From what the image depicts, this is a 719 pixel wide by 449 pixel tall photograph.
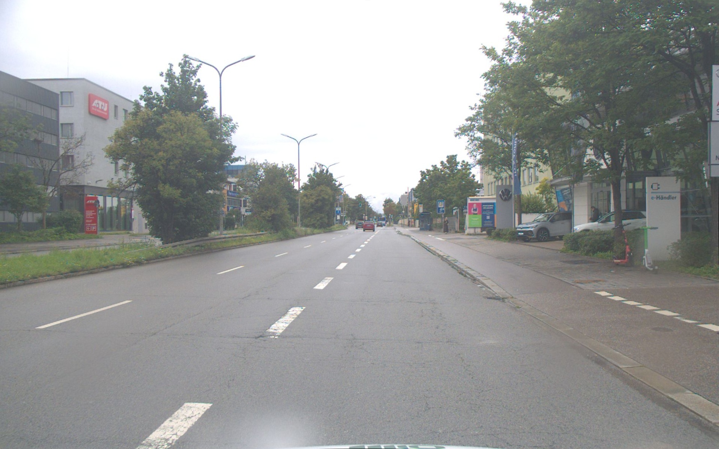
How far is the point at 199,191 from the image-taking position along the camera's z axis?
27.3m

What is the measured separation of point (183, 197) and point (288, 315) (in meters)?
18.0

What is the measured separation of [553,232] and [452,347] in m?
30.0

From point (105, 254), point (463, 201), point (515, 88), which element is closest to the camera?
point (105, 254)

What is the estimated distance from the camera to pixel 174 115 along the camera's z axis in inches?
940

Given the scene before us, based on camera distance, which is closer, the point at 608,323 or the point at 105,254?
the point at 608,323

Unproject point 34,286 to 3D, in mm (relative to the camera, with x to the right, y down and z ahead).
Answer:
(-7245, 1373, 13242)

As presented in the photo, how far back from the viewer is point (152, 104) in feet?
87.7

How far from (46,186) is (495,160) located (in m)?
34.9

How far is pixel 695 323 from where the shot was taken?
349 inches

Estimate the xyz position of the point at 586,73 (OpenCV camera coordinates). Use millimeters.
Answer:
(5995, -3824, 16407)

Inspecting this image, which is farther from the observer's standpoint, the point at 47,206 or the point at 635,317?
the point at 47,206

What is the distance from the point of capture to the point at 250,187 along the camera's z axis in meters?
48.0

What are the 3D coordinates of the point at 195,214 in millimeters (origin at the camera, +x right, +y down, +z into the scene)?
(-7649, -291, 27232)

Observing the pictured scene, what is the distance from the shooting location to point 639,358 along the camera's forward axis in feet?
22.6

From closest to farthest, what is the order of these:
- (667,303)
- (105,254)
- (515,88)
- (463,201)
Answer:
(667,303), (105,254), (515,88), (463,201)

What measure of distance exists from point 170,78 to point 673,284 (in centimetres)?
2212

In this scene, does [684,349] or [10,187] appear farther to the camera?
[10,187]

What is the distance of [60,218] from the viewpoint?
166ft

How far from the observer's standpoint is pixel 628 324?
9.17 meters

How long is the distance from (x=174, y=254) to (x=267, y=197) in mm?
22525

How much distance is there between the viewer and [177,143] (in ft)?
76.5

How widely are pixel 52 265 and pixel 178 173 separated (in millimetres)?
10864
